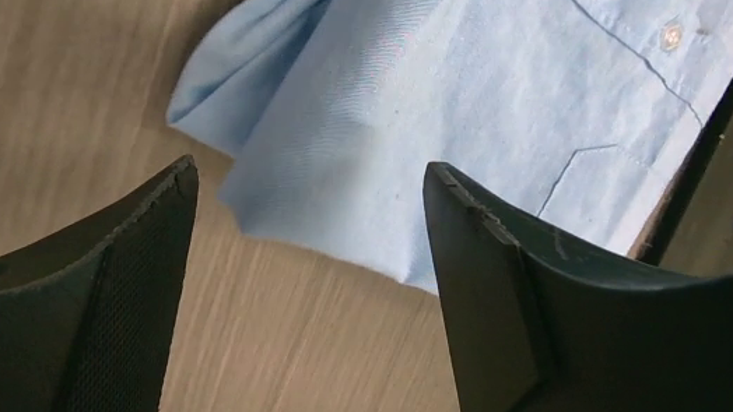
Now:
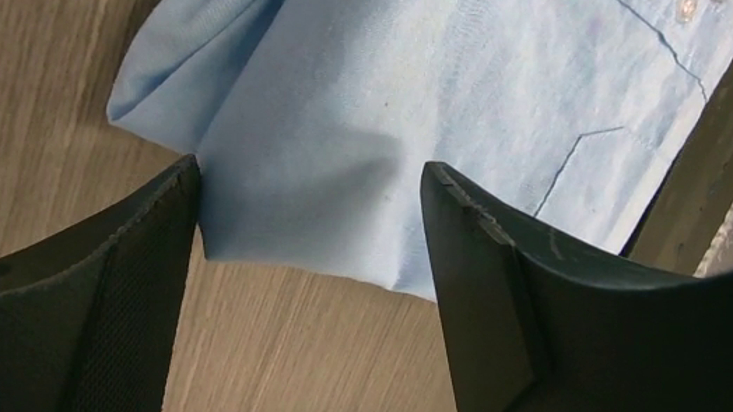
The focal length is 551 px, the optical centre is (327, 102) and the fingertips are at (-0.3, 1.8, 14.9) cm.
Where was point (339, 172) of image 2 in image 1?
[355, 169]
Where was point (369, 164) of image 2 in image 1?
[382, 164]
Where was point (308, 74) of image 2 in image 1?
[331, 83]
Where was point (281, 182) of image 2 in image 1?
[306, 174]
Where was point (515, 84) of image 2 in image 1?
[512, 101]
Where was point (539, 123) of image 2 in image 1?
[536, 137]
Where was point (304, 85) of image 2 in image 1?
[328, 92]
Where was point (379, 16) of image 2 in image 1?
[391, 37]
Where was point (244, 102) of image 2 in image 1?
[277, 109]
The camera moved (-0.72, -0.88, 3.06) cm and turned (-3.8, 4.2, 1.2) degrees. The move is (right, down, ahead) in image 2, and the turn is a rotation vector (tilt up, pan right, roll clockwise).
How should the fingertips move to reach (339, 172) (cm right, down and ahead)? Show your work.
In image 1: (355, 169)
Lens distortion: small
With the camera's turn undone = (355, 169) rotated by (3.8, -4.2, -1.2) degrees = (316, 132)
Parallax in y = 132 − 172 = -40 px
Pixels from centre = 132 − 102 = 30 px
Depth = (focal length × move down − pixels from centre × move ahead) ÷ parallax = (551 × (-0.88) − 30 × 3.06) ÷ (-40) = (-484.88 − 91.8) ÷ (-40) = -576.68 ÷ (-40) = 14.4 cm
Right of the camera = (x − centre x) × depth ÷ focal length = (339 − 327) × 14.4 ÷ 551 = 0.3 cm
Down from the camera = (y − centre y) × depth ÷ focal length = (172 − 102) × 14.4 ÷ 551 = 1.8 cm
Offset = (right, down, depth) − fingertips = (0.3, 1.8, 14.4) − (-0.3, 1.8, 14.9) = (0.6, 0.0, -0.5) cm
Between the fingers? yes
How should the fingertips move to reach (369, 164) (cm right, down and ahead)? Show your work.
In image 1: (382, 164)
Lens distortion: small
With the camera's turn undone = (382, 164) rotated by (3.8, -4.2, -1.2) degrees = (342, 126)
Parallax in y = 126 − 164 = -38 px
Pixels from centre = 126 − 102 = 24 px
Depth = (focal length × move down − pixels from centre × move ahead) ÷ parallax = (551 × (-0.88) − 24 × 3.06) ÷ (-38) = (-484.88 − 73.44) ÷ (-38) = -558.32 ÷ (-38) = 14.7 cm
Right of the camera = (x − centre x) × depth ÷ focal length = (369 − 327) × 14.7 ÷ 551 = 1.1 cm
Down from the camera = (y − centre y) × depth ÷ focal length = (164 − 102) × 14.7 ÷ 551 = 1.7 cm
Offset = (right, down, depth) − fingertips = (1.1, 1.7, 14.7) − (-0.3, 1.8, 14.9) = (1.4, -0.1, -0.2) cm
Between the fingers? yes
